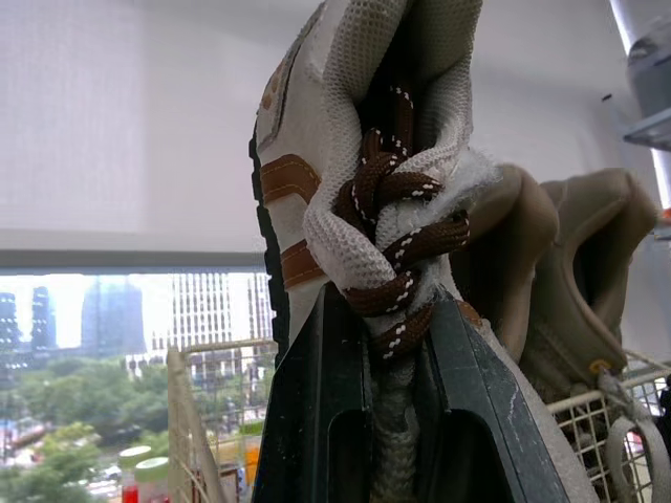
(1) farther from camera: pixel <55, 165> or pixel <290, 105>?
Solution: pixel <55, 165>
(2) farther from camera: pixel <540, 416> or pixel <306, 84>?
Solution: pixel <306, 84>
(3) farther from camera: pixel <273, 418> or pixel <106, 20>?
Solution: pixel <106, 20>
(4) Camera distance of pixel <345, 373>? Give it in m.
Solution: roughly 0.063 m
